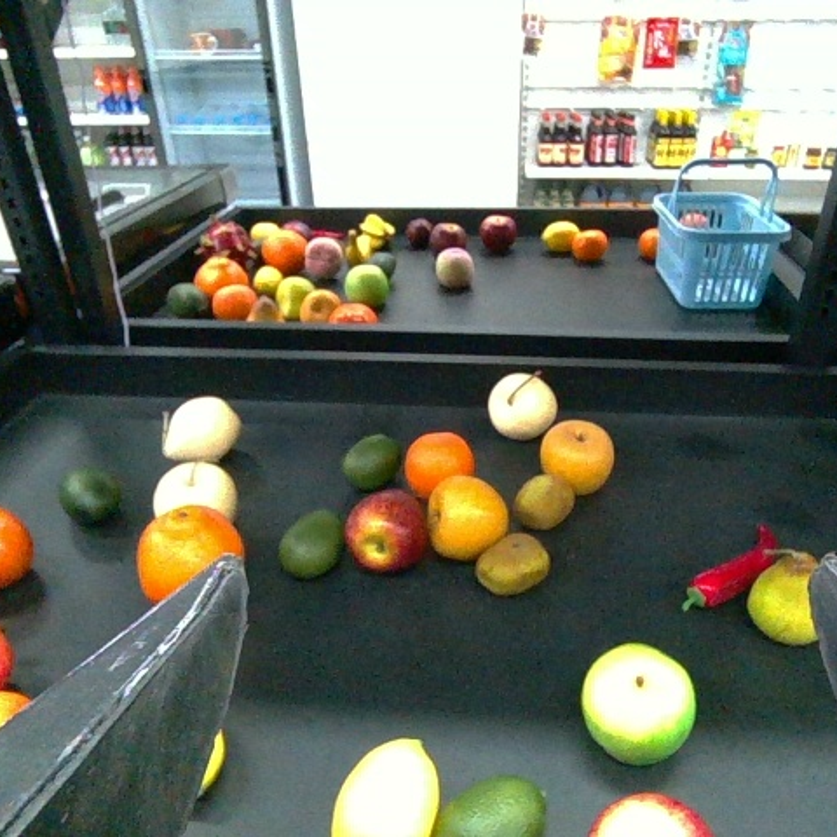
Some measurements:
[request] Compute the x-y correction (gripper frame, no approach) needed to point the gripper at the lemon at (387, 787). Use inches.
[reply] 2.3 in left, then 14.0 in down
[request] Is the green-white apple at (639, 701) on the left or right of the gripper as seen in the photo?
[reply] right
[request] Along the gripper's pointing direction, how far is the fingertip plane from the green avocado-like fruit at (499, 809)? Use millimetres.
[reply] 185 mm
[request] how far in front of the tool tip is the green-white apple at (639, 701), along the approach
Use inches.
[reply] 10.1 in
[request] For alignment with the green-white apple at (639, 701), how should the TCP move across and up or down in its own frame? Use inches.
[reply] 4.6 in right, then 13.8 in down
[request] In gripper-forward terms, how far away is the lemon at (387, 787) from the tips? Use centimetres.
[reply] 19.3 cm
